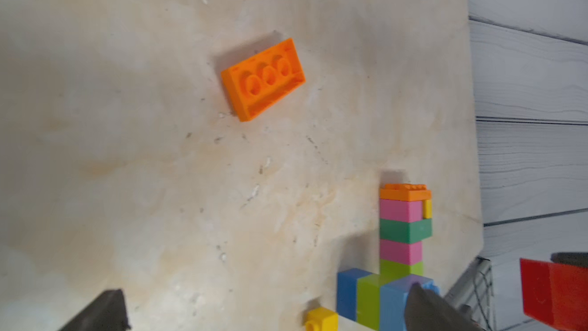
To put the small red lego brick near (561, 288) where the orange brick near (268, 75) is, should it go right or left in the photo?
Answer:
left
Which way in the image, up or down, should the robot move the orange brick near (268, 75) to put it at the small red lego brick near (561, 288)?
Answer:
down
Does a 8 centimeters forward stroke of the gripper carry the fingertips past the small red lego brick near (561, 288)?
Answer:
yes
